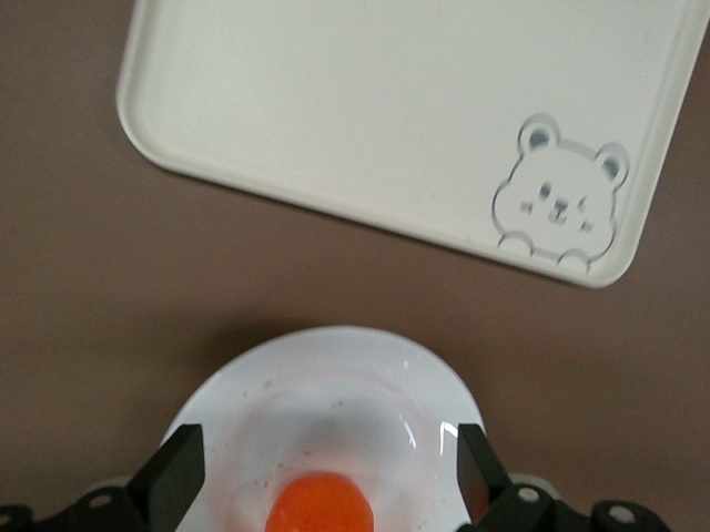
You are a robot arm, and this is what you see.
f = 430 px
The difference in camera distance, point (x=673, y=394) minus the plate at (x=333, y=371), is 9 centimetres.
The difference in camera distance, point (x=189, y=126) minus point (x=120, y=501), is 15 centimetres.
Point (x=131, y=454) has a depth from the camera of 28 centimetres.
From the look of it, the orange at (x=322, y=505) is 28 centimetres from the camera.
Seen from the camera, point (x=6, y=380) lies at a depth of 25 centimetres.
